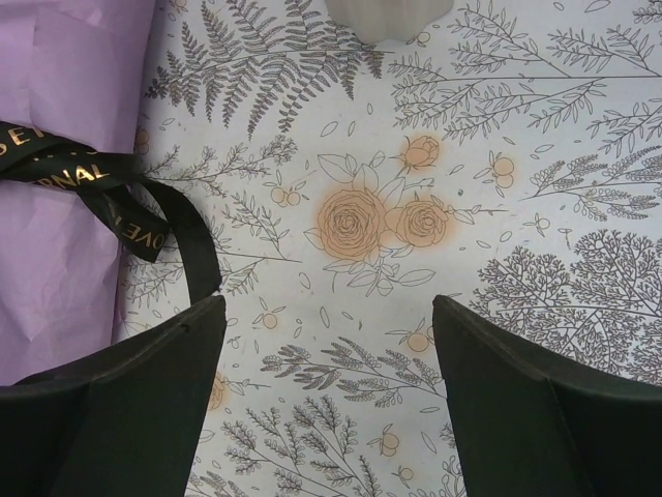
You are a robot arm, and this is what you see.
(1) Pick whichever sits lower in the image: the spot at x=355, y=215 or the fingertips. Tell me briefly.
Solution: The fingertips are lower in the image.
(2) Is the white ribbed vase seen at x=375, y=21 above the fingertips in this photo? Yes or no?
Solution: Yes.
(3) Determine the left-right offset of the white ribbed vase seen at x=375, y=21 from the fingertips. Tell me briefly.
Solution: About 24mm to the right, I think.
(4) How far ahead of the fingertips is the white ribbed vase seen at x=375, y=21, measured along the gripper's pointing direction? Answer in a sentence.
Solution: The white ribbed vase seen at x=375, y=21 is 142mm ahead.
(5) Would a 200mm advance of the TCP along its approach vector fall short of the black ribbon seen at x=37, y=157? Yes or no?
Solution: No.
